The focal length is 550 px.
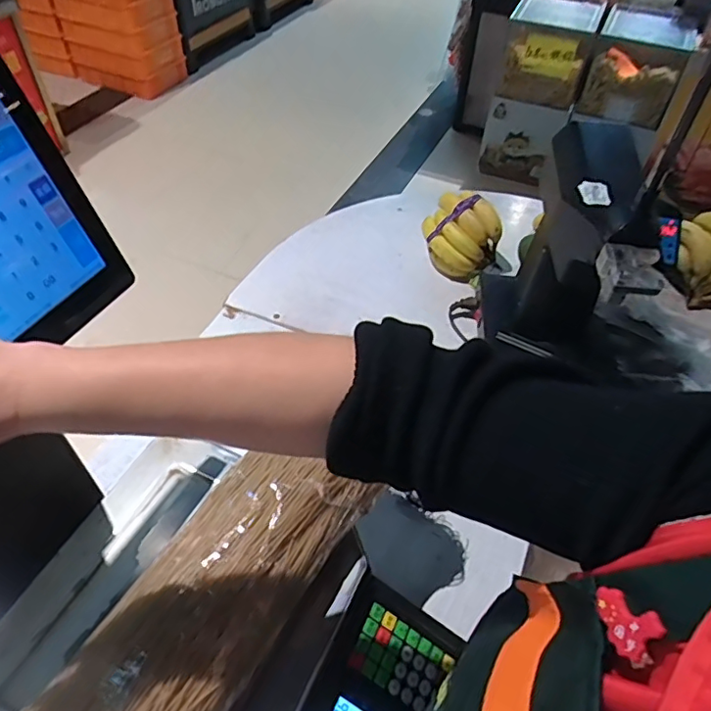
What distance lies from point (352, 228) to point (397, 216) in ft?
0.339

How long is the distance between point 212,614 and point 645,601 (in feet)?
1.112

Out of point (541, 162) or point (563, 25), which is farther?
point (541, 162)

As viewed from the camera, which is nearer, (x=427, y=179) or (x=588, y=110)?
(x=588, y=110)

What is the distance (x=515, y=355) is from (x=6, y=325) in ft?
2.287

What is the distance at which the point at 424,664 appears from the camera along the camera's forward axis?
0.585 meters

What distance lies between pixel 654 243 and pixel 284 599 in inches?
20.71

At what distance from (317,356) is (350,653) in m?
0.366

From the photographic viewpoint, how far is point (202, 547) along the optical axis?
1.610ft

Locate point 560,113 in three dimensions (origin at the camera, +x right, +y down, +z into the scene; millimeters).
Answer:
(830, -981, 2237)

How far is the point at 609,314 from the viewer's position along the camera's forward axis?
88.3 cm

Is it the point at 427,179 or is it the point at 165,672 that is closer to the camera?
the point at 165,672

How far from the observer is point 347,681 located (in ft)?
1.766

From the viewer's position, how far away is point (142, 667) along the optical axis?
425mm

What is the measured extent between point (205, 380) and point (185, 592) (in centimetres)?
23.1

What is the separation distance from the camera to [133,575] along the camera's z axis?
1.806ft

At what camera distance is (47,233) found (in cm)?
42.5

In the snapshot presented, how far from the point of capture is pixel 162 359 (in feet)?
1.080

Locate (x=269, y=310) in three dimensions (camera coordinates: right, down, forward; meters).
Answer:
(-0.157, -0.082, 1.012)

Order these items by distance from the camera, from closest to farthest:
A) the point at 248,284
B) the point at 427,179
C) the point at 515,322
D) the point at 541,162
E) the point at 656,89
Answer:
the point at 515,322
the point at 248,284
the point at 656,89
the point at 541,162
the point at 427,179

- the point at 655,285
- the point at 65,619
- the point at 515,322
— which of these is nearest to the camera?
the point at 65,619

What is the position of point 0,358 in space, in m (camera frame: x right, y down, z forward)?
(-0.200, 0.002, 0.312)

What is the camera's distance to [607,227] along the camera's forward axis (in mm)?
608
